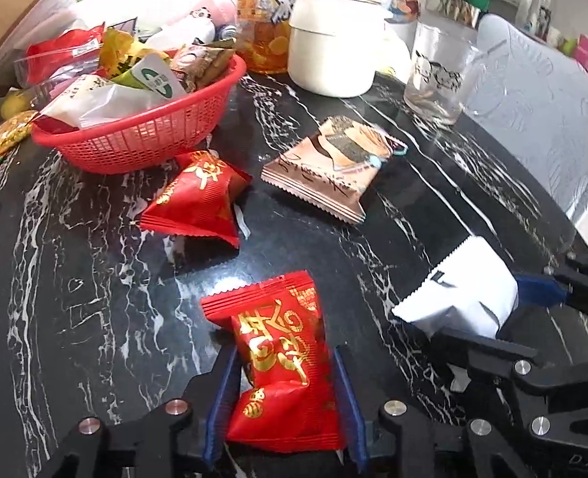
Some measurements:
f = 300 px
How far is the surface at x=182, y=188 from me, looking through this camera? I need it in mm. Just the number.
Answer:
139
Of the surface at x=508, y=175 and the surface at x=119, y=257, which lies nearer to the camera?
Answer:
surface at x=119, y=257
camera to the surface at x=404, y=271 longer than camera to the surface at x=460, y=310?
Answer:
yes
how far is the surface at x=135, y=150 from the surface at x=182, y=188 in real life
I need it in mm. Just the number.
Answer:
61
